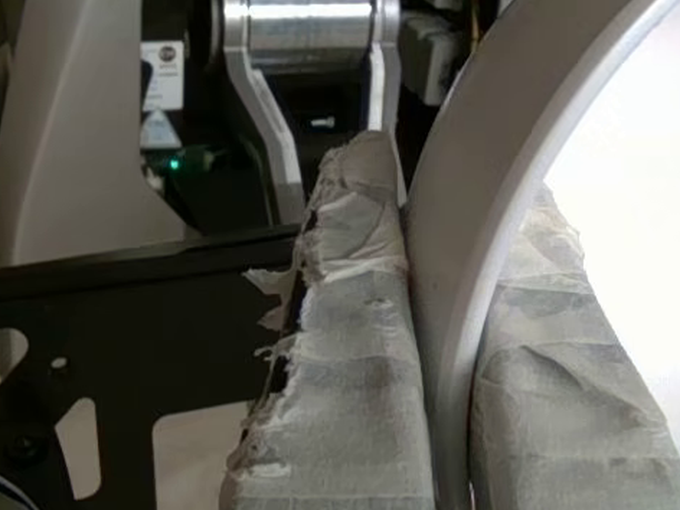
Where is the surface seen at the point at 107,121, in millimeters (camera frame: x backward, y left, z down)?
(-725, 180, -104)

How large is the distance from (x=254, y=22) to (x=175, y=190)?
0.541 feet

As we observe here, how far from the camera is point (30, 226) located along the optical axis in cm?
73.7

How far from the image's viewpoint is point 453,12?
0.885 meters

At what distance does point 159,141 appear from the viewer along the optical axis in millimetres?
788

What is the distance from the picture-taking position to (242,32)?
774 mm

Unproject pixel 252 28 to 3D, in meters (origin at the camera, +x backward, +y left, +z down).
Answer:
(-0.780, 0.072, -0.191)

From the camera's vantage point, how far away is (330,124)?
861mm

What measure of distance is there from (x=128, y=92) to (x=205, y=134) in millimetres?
146

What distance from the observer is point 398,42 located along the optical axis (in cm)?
90.2

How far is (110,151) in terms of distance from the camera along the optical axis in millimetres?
736

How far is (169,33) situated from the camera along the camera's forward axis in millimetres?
749

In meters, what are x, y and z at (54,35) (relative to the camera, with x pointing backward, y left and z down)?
(-0.686, 0.210, -0.162)

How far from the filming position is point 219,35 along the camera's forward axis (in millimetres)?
769
